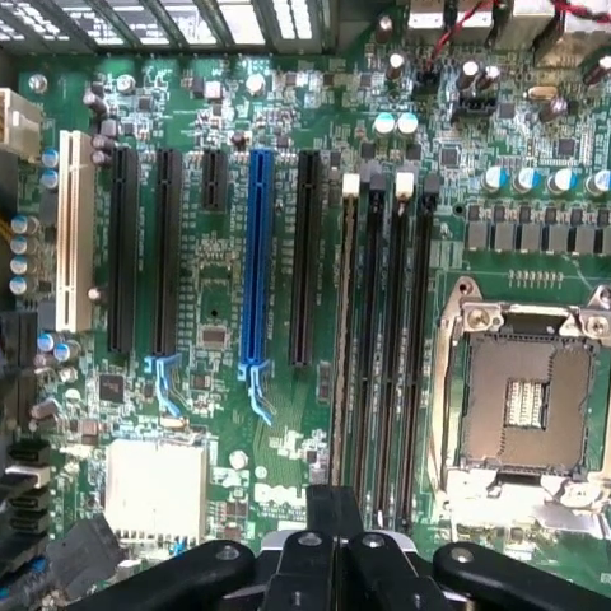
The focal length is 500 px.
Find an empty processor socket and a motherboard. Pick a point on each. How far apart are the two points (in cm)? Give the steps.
Empty processor socket: pixel (528, 396), depth ≈ 21.1 cm
Motherboard: pixel (215, 293), depth ≈ 22.5 cm
Gap across the image ≈ 14.2 cm
Depth gap = 22.5 − 21.1 = 1.4 cm
Straight-line distance = √(gap across the image² + depth gap²) = √(14.2² + 1.4²) = 14.3 cm
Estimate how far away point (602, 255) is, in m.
0.203
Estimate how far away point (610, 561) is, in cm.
21.1
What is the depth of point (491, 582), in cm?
8.4
